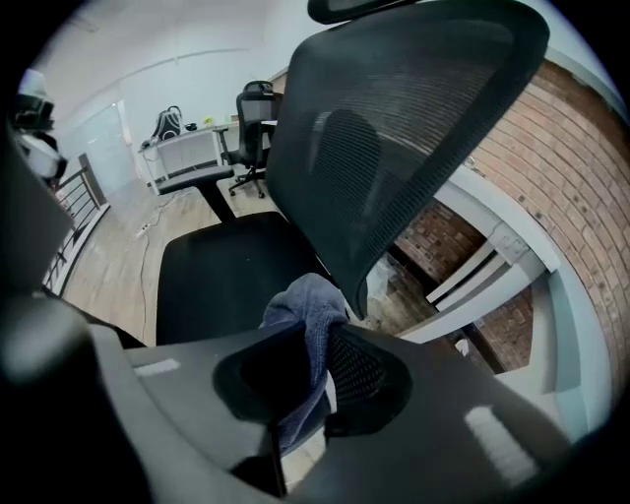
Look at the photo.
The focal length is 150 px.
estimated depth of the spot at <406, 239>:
0.909 meters
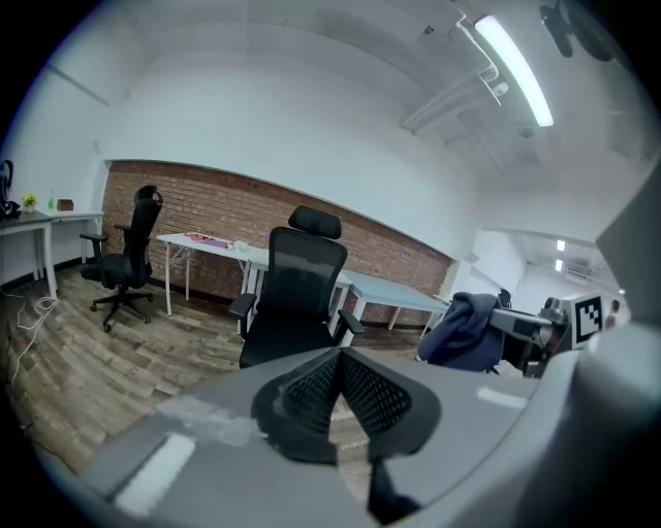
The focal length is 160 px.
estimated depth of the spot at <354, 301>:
2.006 meters
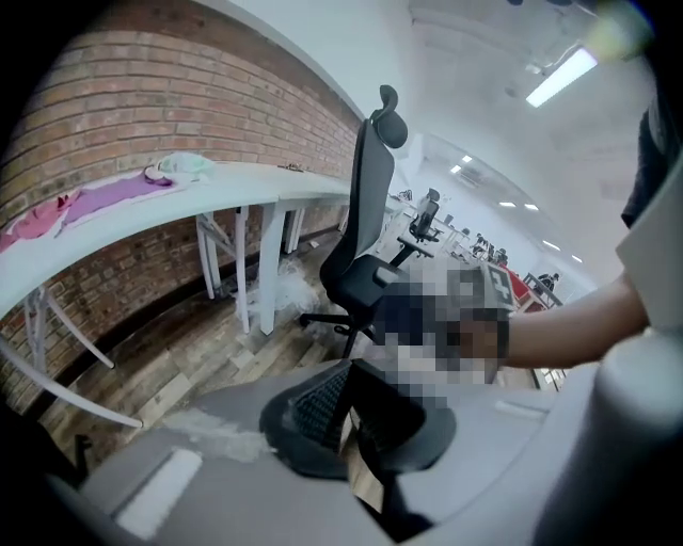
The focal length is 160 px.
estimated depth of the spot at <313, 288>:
1.220 meters
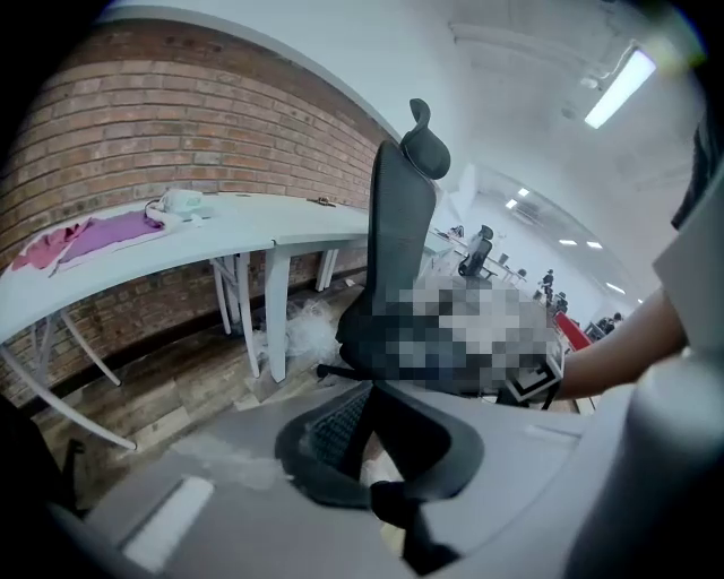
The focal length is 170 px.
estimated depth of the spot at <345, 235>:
0.511 meters
